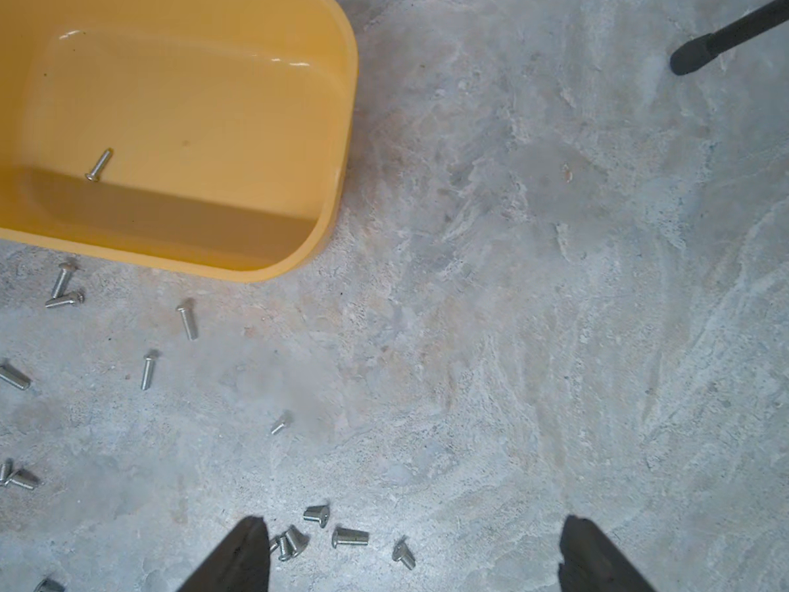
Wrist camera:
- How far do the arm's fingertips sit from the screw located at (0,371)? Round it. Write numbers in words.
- thirty-five centimetres
